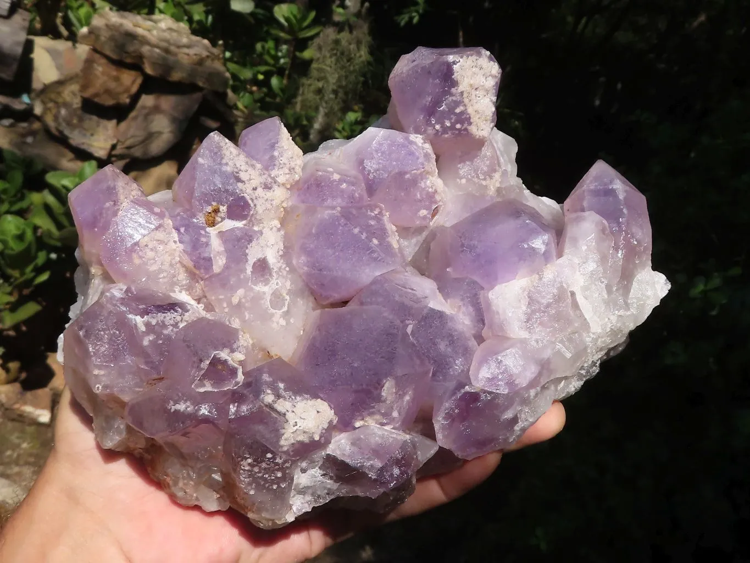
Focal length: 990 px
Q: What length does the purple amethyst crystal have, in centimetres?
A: 19.5
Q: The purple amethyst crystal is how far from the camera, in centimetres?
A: 33.2
